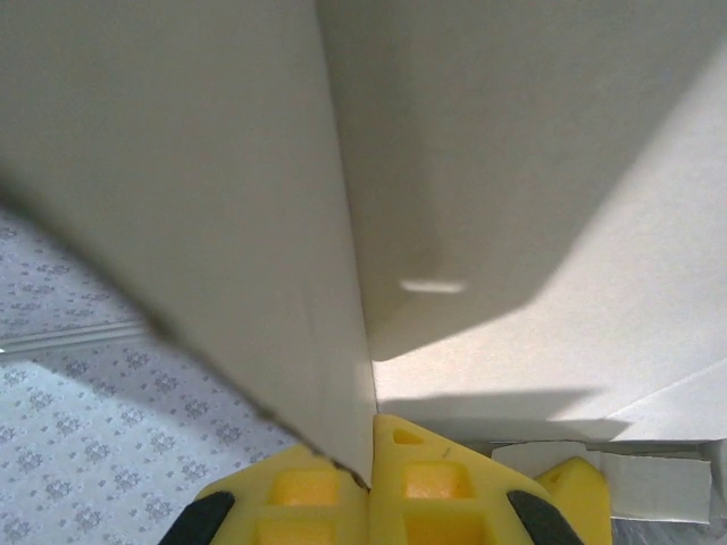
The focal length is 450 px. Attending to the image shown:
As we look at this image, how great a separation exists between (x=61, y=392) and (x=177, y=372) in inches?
9.60

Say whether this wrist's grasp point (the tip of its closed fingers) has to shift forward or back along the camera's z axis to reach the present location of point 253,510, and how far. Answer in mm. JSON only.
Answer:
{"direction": "back", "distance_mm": 33}

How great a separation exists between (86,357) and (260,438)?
1.405 ft

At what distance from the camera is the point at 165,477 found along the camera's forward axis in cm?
83.2

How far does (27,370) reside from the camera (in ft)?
3.069

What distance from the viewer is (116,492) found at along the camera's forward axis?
0.824 m

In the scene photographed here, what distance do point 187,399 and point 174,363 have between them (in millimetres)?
84

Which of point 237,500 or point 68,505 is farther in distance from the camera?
point 68,505

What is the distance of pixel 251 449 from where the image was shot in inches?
33.35

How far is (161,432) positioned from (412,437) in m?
0.933

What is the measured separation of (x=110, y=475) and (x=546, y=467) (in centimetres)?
92.0

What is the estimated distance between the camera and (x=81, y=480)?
83.6 centimetres

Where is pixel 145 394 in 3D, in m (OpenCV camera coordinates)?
(-0.448, 0.249, 0.902)

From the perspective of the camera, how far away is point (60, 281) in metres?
0.752

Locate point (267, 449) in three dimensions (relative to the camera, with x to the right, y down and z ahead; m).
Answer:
(-0.187, 0.337, 0.846)

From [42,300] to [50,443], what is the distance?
0.298 metres

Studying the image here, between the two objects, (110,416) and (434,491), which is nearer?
(434,491)

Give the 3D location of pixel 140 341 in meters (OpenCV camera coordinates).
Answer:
(-0.485, 0.147, 0.953)

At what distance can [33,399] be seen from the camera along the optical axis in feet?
2.984

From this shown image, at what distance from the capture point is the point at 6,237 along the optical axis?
0.622 meters

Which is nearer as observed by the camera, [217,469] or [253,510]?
[253,510]

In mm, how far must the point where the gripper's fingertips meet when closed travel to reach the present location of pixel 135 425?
946

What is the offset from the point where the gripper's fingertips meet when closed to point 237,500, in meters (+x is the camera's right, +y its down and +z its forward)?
(-0.019, -0.003, -0.031)

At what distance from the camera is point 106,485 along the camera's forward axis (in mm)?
830
